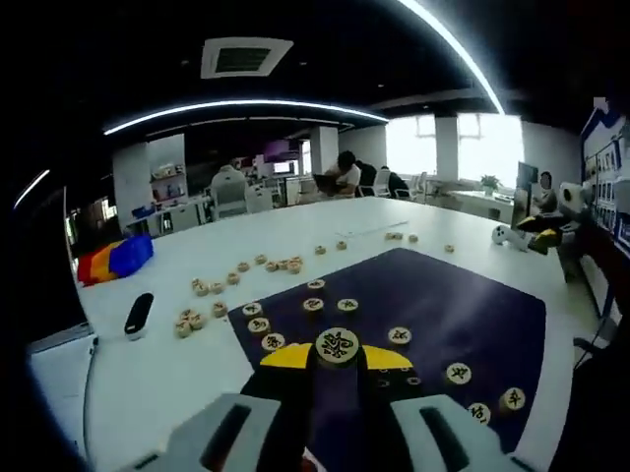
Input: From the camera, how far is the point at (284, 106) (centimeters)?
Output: 390 cm
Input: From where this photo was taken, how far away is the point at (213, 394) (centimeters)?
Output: 14 cm
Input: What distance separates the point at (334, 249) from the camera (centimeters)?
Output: 49 cm
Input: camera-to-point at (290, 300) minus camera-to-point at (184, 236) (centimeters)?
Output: -38 cm
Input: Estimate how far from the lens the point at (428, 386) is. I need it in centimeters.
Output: 15 cm
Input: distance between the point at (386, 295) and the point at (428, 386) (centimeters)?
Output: 16 cm
